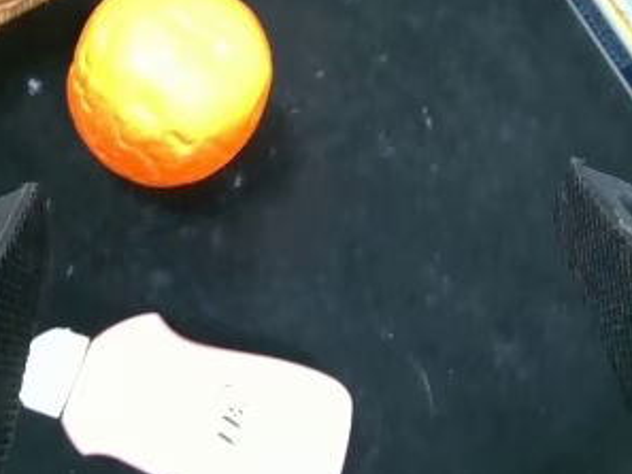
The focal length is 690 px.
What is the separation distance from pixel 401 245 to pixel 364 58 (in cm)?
9.3

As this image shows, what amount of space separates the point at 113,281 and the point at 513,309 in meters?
0.17

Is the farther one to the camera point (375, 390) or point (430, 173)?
point (430, 173)

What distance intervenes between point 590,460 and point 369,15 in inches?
8.84

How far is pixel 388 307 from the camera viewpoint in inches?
11.58

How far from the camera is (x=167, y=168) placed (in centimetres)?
23.4

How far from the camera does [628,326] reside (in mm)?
104

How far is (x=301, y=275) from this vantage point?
0.28m

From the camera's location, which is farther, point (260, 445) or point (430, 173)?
point (430, 173)

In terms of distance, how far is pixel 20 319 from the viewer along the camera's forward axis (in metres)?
0.10

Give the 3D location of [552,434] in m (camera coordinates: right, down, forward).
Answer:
(0.099, 0.084, 0.304)

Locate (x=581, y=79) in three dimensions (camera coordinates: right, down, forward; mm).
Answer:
(139, -83, 375)

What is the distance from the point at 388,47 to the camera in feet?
1.10

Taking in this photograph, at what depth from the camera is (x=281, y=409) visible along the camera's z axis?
23.5 centimetres

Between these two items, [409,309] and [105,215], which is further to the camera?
[409,309]

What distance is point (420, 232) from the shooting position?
1.020ft

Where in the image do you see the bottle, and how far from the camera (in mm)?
(196, 419), 224 mm

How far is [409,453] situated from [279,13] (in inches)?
7.95
